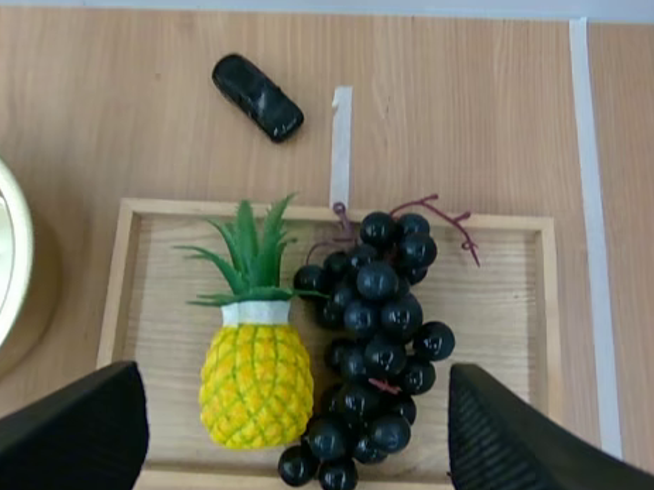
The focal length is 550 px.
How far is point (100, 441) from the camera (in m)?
0.098
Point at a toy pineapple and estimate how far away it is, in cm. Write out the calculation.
Position in the image: (256, 397)
Edge pixels: (236, 217), (262, 446)
Span in pixels = √((262 − 236)² + (446 − 217)²) = 230 px
True span ≈ 11.5 cm
Distance = focal length × true span ÷ span in pixels = 550 × 11.5 ÷ 230 = 27.5 cm
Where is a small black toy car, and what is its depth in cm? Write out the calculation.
Position in the image: (246, 86)
Edge pixels: (219, 61), (294, 131)
Span in pixels = √((294 − 219)² + (131 − 61)²) = 103 px
True span ≈ 6.8 cm
Distance = focal length × true span ÷ span in pixels = 550 × 6.8 ÷ 103 = 36.3 cm
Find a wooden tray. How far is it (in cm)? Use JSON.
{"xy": [500, 305], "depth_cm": 33.1}
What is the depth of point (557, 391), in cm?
30.4
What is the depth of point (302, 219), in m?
0.329
